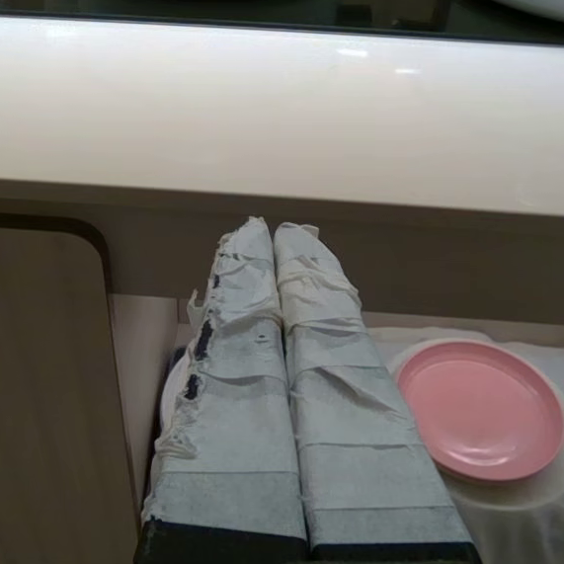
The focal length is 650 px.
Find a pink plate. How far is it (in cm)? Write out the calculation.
Pixel: (482, 401)
Edge pixels: (456, 341), (516, 480)
Size in the image = sqrt((516 - 456)**2 + (480 - 341)**2) = 151 px
Real size ~ 19.5 cm
Distance = focal length * real size / size in the image = 650 * 19.5 / 151 = 83.9 cm
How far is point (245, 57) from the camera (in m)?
0.572
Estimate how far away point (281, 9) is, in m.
0.659
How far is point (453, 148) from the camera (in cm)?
46.9
